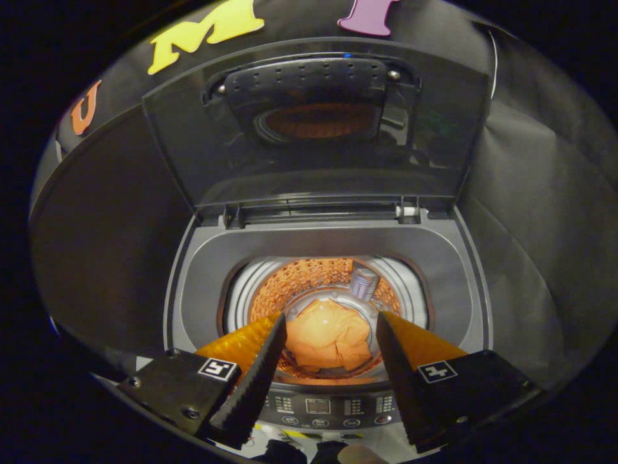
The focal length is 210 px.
> What's the depth of point (306, 89) in this frame? No need to be exact.
Approximately 14 centimeters.
> What's the depth of point (383, 194) in this frame? No need to be exact.
Approximately 22 centimeters.
> What's the depth of point (226, 363) in this frame? No need to be exact.
Approximately 7 centimeters.
